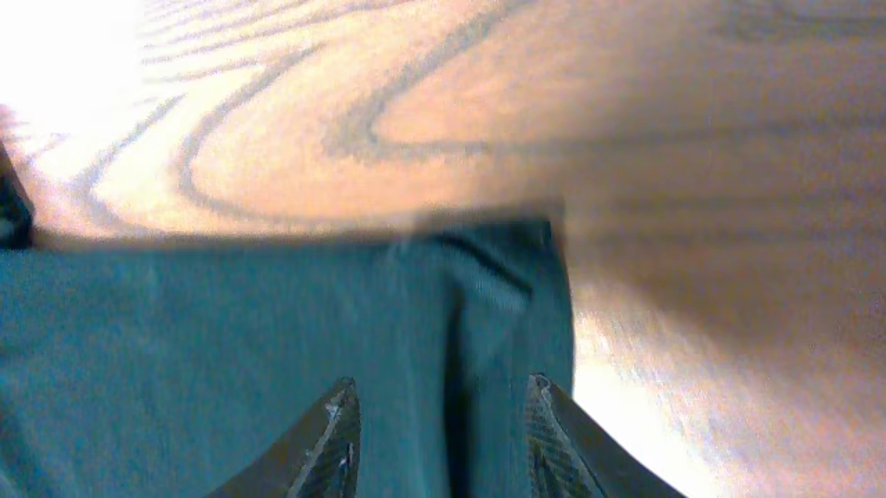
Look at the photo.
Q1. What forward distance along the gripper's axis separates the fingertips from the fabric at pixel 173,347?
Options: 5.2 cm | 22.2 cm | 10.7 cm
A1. 10.7 cm

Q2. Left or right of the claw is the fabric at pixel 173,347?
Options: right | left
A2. left

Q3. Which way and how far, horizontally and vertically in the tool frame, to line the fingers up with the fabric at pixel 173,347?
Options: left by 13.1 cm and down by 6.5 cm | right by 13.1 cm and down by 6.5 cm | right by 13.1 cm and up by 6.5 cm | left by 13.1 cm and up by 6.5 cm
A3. left by 13.1 cm and down by 6.5 cm

